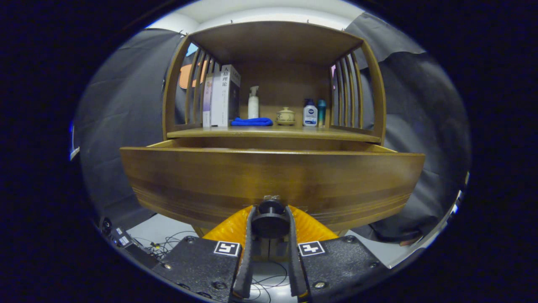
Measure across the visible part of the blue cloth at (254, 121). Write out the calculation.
Physical size ≈ 14.0 cm
Opposite edges: (232, 121), (272, 121)
Apparent size = 272 - 232 = 40 px
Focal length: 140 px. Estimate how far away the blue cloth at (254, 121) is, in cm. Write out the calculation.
Distance from the camera = focal length * physical size / apparent size = 140 * 14.0 / 40 = 49.0 cm
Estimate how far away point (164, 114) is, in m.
0.235
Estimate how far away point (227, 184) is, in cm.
14.1
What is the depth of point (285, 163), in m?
0.137
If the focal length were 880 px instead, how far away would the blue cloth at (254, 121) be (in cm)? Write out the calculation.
Distance from the camera = focal length * physical size / apparent size = 880 * 14.0 / 40 = 308.0 cm
